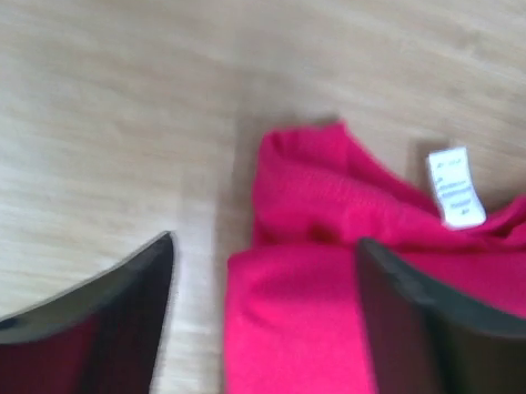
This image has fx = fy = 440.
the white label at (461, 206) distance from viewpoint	8.8 inches
